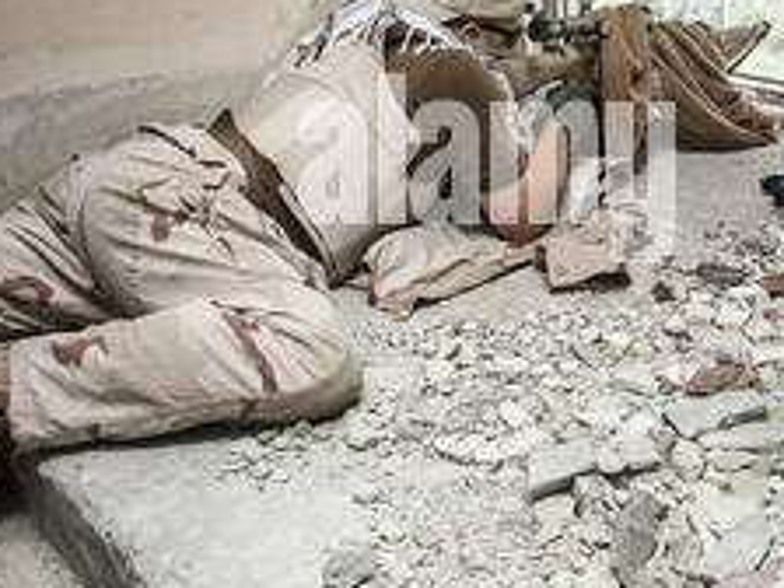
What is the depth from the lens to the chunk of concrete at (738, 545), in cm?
185.1
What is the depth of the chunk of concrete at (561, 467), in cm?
212.5
